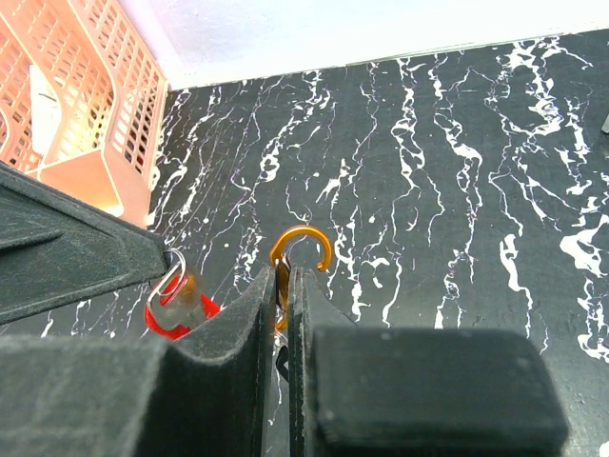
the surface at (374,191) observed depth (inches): 15.1
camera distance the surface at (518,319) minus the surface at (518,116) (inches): -4.1
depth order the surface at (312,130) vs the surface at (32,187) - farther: surface at (312,130)
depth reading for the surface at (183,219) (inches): 17.3
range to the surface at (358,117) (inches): 17.7
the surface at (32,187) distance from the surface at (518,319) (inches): 12.2
